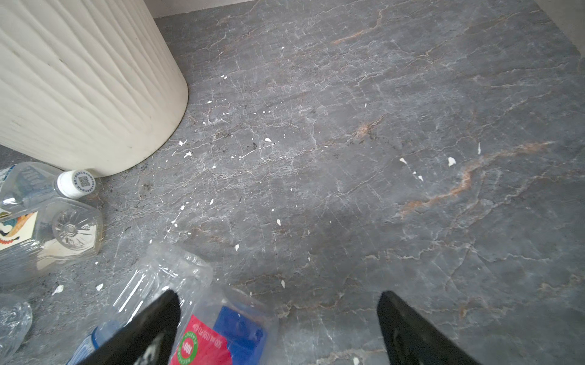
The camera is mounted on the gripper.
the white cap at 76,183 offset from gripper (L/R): 23.1 centimeters to the left
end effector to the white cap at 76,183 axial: 15.1 centimeters
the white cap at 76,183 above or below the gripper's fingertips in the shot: above
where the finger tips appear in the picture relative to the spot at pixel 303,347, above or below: above
